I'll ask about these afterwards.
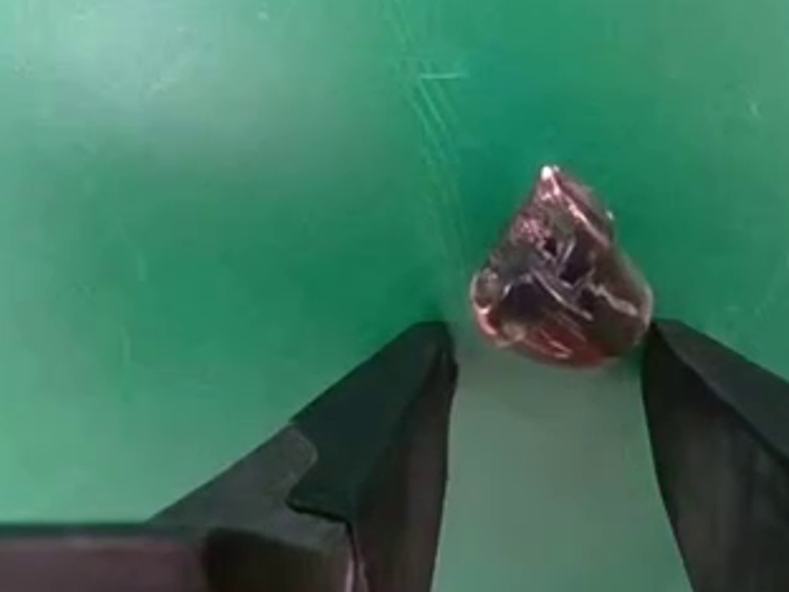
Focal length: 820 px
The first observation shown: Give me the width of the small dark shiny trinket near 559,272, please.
0.022 meters.
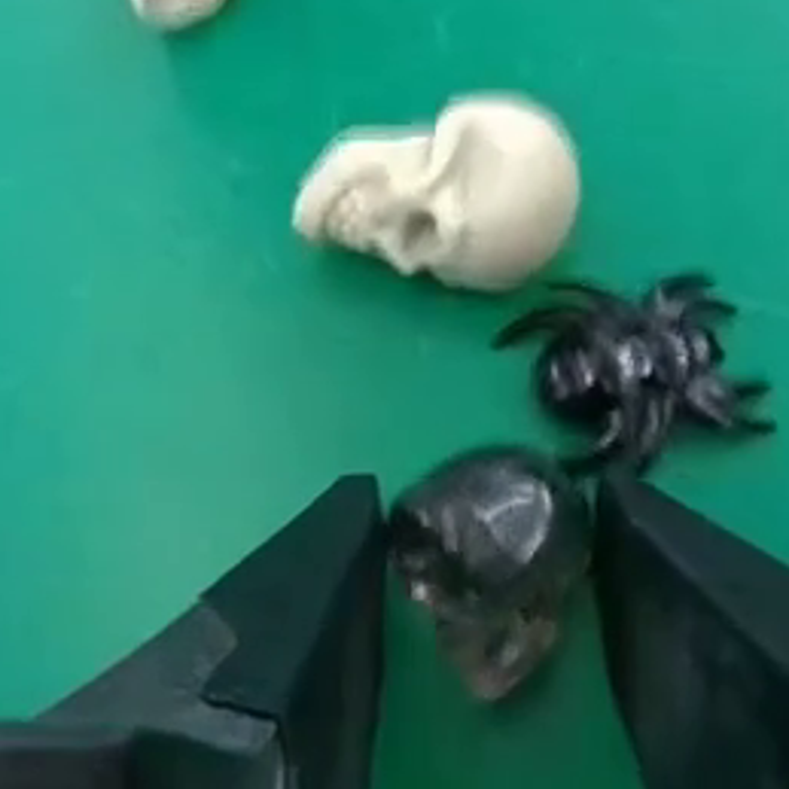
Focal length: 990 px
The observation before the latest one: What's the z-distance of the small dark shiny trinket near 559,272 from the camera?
0.098 meters.
